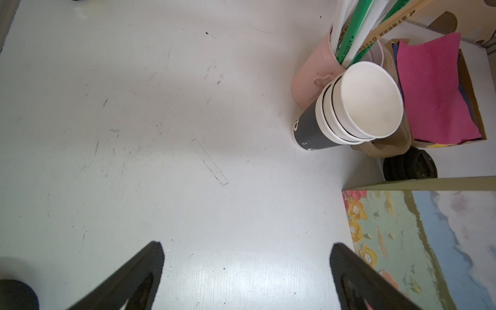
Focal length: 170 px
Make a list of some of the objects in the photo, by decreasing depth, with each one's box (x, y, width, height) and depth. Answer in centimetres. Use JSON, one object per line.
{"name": "pink paper napkin", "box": [397, 33, 84, 111], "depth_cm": 34.7}
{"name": "black round object", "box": [383, 147, 54, 34], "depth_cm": 32.4}
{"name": "pink pencil cup", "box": [291, 28, 54, 82], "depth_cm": 25.9}
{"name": "white pencil", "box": [342, 0, 47, 69], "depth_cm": 22.5}
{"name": "white pencil", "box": [330, 0, 21, 55], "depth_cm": 20.5}
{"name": "wooden ruler", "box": [358, 0, 75, 52], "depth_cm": 20.0}
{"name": "stacked paper cup", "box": [292, 61, 112, 89], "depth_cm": 19.6}
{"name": "green pencil", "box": [336, 0, 37, 64], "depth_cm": 18.9}

